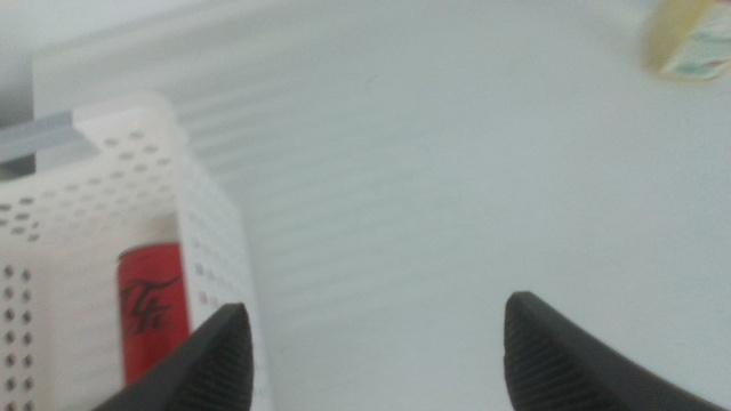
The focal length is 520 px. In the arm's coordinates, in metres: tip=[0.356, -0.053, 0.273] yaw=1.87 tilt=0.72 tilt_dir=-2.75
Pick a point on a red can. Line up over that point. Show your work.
Red can: at (151, 311)
Spot straight below the gripper: (406, 375)
Error right in the image: about -0.154 m
Error up in the image: about 0.041 m
Image right, in the arm's axes = (cos(yaw), sin(yaw)) = (cos(1.87), sin(1.87)) = (-0.295, 0.956)
Image up, in the arm's axes = (-sin(yaw), cos(yaw)) = (-0.956, -0.295)
Move = error right * image right + error up * image up = -0.154 * (-0.295, 0.956) + 0.041 * (-0.956, -0.295) = (0.006, -0.159) m
Goal = tip + move = (0.356, -0.053) + (0.006, -0.159) = (0.362, -0.212) m
Length of the move = sqrt(0.006^2 + (-0.159)^2) = 0.159 m
Already lined up (within 0.02 m)? 0.159 >= 0.02, so no
